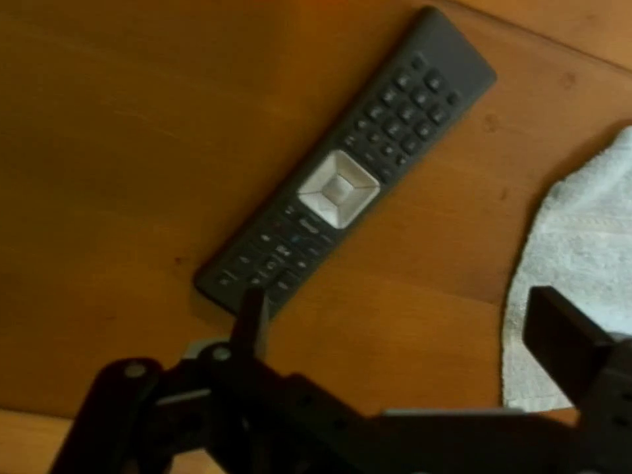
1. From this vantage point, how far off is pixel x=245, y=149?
The distance from the camera to pixel x=245, y=149 is 25.8cm.
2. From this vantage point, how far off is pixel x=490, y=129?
The distance from the camera to pixel x=490, y=129 is 27.1cm.
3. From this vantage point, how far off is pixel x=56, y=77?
The distance from the camera to pixel x=56, y=77 is 23.4cm.
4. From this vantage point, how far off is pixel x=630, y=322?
The distance from the camera to pixel x=630, y=322 is 33.1cm.
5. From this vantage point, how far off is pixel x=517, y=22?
The distance from the camera to pixel x=517, y=22 is 25.1cm.
